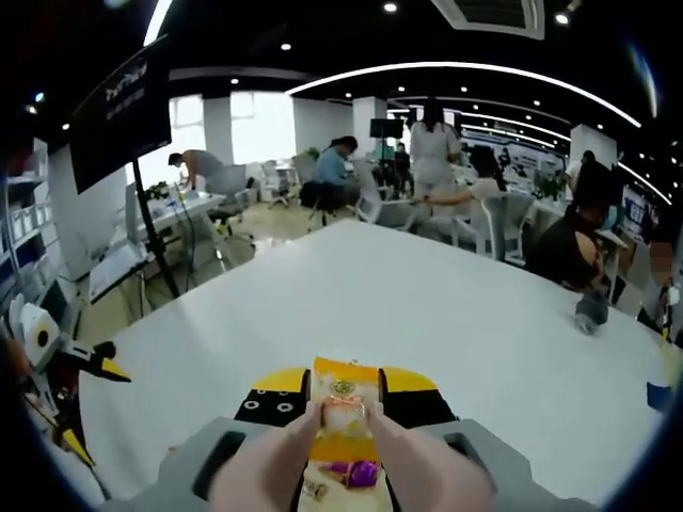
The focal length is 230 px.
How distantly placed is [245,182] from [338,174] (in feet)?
3.904

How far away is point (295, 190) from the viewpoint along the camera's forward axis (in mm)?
4141

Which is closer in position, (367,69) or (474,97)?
(367,69)

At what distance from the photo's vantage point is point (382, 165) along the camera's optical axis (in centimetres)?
355.3

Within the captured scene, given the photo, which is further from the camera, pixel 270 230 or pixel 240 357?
pixel 270 230

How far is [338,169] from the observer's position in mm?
2200

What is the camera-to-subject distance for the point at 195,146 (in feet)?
10.798

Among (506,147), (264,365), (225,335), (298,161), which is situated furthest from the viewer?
(506,147)

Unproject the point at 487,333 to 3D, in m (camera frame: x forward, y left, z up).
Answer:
(0.390, -0.297, -0.145)

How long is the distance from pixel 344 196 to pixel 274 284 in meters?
1.822

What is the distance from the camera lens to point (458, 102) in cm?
431.0

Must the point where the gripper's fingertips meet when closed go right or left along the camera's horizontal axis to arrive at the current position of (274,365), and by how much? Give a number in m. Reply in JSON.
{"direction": "left", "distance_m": 0.134}

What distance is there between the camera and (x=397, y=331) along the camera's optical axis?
1.384 ft

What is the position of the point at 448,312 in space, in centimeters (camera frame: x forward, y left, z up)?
(46.0, -23.1, -10.8)

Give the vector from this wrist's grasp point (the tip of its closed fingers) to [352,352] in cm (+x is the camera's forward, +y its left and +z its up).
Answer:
(25.3, -0.2, -10.2)

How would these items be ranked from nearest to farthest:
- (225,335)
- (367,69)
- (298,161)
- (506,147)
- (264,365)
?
(264,365) → (225,335) → (298,161) → (367,69) → (506,147)

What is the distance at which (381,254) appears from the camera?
702mm

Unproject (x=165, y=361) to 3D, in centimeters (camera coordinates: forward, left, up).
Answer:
(32.4, 37.0, -20.1)

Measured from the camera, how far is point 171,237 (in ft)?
9.689

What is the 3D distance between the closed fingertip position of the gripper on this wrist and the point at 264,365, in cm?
29.8

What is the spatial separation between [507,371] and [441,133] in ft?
5.916

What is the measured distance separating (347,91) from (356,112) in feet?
2.289

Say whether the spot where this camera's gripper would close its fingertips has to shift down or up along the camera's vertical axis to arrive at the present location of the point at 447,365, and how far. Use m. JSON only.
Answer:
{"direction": "down", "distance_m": 0.122}

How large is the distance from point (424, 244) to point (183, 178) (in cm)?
455.1

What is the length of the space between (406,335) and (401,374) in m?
0.341

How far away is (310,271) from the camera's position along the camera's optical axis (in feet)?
2.059

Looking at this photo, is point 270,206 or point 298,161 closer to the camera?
point 298,161
